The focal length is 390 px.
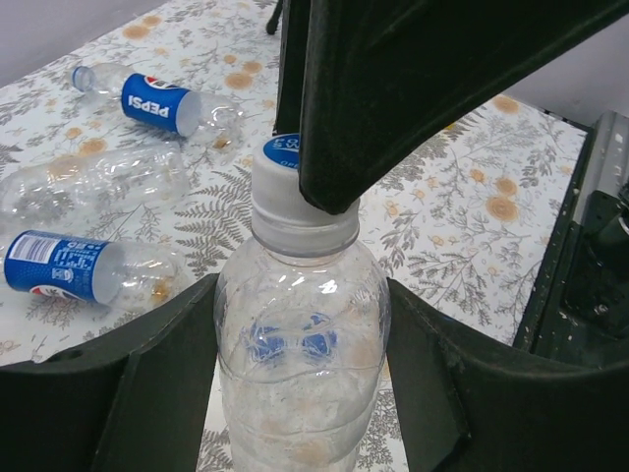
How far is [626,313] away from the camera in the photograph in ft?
1.332

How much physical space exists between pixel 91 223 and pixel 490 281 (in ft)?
1.438

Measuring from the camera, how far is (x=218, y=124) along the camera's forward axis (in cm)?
44.3

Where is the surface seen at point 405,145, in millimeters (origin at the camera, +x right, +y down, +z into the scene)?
(21, -20, 81)

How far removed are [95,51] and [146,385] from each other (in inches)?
25.63

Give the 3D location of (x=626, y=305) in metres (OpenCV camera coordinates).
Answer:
(0.345, 0.071, 0.410)

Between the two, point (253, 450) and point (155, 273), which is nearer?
point (253, 450)

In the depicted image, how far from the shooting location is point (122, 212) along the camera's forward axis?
0.424 metres

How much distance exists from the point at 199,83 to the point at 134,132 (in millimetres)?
128

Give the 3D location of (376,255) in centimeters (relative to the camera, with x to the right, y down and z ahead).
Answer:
(7.7, 1.7, 42.5)

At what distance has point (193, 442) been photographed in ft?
0.363

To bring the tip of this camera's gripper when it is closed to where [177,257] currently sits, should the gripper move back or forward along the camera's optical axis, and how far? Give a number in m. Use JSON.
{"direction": "forward", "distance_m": 0.251}

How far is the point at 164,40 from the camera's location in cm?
60.4

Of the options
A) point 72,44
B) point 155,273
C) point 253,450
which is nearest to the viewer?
point 253,450

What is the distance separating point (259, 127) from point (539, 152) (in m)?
0.395

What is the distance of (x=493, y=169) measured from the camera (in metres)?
0.515

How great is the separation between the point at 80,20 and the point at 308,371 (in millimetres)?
683

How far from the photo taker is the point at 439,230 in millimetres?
451

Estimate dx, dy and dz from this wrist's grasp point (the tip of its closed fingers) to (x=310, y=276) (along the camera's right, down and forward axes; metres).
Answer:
(0.002, -0.008, -0.043)

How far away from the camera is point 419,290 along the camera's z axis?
1.333ft

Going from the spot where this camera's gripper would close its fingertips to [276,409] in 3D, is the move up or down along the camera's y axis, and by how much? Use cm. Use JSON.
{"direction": "down", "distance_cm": 3.7}

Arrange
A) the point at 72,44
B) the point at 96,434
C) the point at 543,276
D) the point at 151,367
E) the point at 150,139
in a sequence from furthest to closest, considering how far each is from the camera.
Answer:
1. the point at 72,44
2. the point at 150,139
3. the point at 543,276
4. the point at 151,367
5. the point at 96,434

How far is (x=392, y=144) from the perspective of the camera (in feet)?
0.267

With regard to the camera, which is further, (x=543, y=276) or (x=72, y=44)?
(x=72, y=44)

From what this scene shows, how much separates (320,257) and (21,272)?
1.082 ft

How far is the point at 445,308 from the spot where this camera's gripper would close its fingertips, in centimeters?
29.2

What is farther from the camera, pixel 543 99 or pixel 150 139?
pixel 543 99
